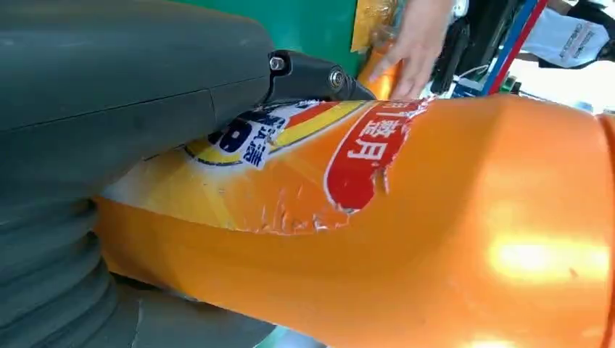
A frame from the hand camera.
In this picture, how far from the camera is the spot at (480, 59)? approximately 0.844 metres
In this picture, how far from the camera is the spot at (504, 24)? approximately 0.823 metres
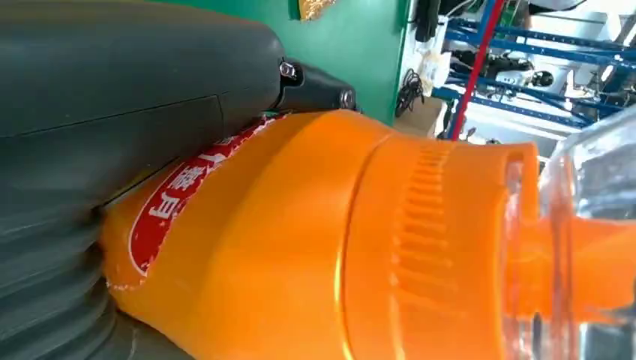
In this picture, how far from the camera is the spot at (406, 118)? approximately 0.913 metres
